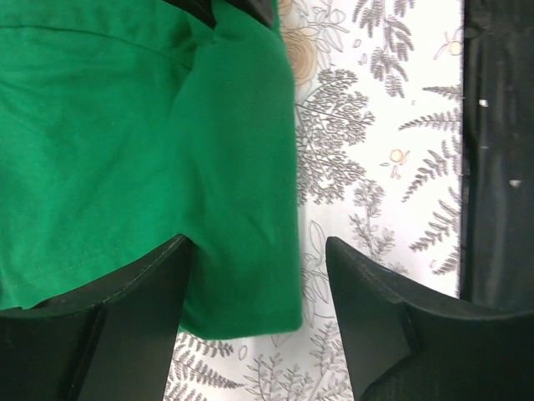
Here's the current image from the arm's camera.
The gripper must shift which way to line up with the cloth at (147,124), left or right? Left
Advance the TCP 200 mm along its approach direction: would it remain short of the cloth at (147,124)? Reply YES or NO. NO
